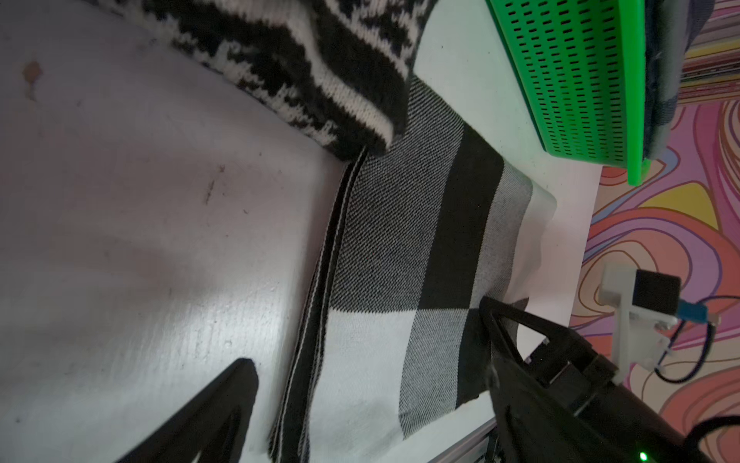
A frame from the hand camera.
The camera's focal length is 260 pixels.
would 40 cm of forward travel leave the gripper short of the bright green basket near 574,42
No.

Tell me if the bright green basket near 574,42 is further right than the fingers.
Yes.

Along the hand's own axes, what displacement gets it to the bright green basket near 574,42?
16.2 cm to the right / 11.8 cm up / 18.2 cm forward.

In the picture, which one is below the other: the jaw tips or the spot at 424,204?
The jaw tips.

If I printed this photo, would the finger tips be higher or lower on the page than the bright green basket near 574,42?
Lower.

